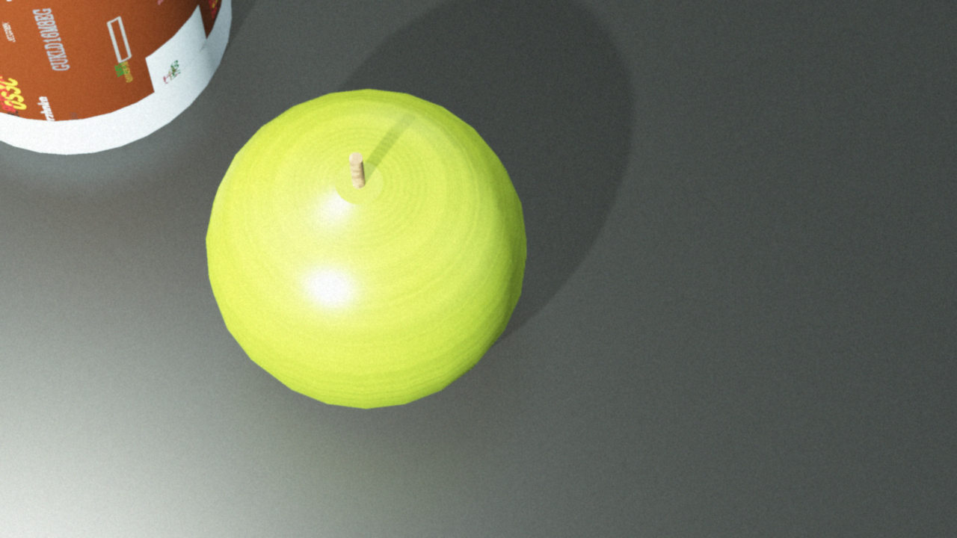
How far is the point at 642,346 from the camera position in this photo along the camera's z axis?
52.0 centimetres

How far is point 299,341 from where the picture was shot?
1.560 feet

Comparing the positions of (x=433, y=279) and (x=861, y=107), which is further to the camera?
(x=861, y=107)

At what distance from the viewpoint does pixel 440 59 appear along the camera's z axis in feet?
1.800

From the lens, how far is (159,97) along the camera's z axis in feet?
1.746

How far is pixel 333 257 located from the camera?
0.468 metres

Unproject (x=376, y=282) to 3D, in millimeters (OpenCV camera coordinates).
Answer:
(-19, 2, 468)

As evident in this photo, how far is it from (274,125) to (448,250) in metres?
0.045

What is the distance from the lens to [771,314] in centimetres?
52.3

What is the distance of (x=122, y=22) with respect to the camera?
0.500 m

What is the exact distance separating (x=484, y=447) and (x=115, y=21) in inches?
4.44

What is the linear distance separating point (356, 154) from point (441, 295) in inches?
1.25

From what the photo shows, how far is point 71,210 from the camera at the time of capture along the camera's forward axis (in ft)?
1.754

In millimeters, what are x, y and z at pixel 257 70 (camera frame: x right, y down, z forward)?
(-48, -43, 548)

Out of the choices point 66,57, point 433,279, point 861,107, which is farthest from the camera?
point 861,107

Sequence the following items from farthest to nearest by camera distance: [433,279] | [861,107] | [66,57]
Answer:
[861,107]
[66,57]
[433,279]

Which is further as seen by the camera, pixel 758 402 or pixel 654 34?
pixel 654 34

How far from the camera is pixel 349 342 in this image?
473 mm

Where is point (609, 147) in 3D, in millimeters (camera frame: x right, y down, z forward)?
(28, -26, 539)

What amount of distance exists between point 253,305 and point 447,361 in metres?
0.038

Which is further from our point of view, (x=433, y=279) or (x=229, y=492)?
(x=229, y=492)
